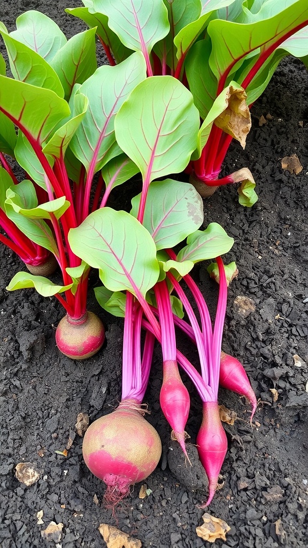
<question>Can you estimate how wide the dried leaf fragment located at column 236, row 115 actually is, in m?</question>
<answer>0.043 m.</answer>
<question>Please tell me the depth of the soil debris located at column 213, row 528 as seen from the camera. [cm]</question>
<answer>51.7 cm.</answer>
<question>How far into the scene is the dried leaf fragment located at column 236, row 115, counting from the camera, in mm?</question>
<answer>606 mm.</answer>
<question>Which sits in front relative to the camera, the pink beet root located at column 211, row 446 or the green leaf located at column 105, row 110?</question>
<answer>The pink beet root.</answer>
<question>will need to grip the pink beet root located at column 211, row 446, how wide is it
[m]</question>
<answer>0.033 m.</answer>
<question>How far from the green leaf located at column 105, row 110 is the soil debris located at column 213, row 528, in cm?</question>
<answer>50.4 cm.</answer>
